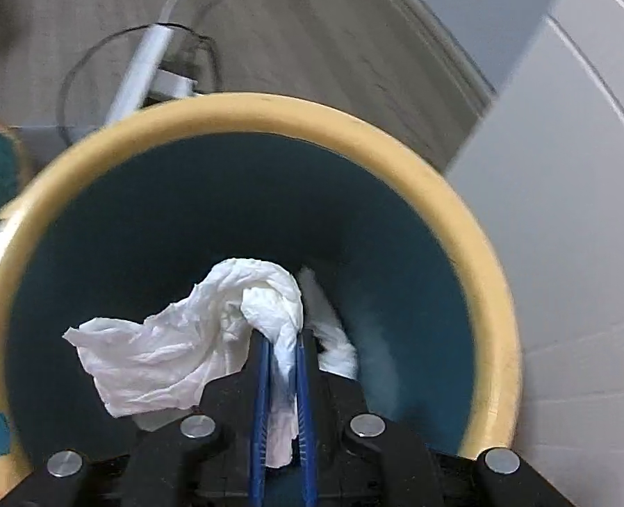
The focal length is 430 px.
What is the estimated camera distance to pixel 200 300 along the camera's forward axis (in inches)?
4.67

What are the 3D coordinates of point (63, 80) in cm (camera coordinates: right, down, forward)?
(-37.5, -26.3, 53.3)

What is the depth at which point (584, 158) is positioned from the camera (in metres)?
0.204

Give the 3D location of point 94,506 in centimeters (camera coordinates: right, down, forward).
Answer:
(-3.8, 4.7, 6.0)

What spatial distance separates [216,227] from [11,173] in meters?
0.176

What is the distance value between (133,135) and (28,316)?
4.27 inches

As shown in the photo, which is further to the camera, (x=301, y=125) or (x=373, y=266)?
(x=373, y=266)

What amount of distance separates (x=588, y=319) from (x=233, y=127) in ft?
0.820

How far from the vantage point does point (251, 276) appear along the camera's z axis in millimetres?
120

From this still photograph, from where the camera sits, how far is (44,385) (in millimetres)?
183

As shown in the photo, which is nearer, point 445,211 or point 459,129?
point 445,211

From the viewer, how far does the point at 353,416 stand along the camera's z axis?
8.5 centimetres

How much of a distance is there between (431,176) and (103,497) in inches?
7.59

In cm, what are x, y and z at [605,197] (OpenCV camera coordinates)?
(16.6, -3.0, 19.8)

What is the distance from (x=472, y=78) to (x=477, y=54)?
34 millimetres

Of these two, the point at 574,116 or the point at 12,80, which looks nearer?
the point at 574,116

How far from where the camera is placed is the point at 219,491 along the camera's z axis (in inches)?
2.51

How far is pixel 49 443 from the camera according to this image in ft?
0.563

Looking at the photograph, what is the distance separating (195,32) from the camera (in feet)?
1.891

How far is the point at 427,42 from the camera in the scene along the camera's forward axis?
1.812ft

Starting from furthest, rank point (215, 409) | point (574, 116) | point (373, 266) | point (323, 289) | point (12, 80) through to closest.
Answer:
1. point (12, 80)
2. point (323, 289)
3. point (373, 266)
4. point (574, 116)
5. point (215, 409)

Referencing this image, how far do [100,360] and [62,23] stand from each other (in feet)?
2.382

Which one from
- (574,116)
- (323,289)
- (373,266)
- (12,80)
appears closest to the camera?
(574,116)
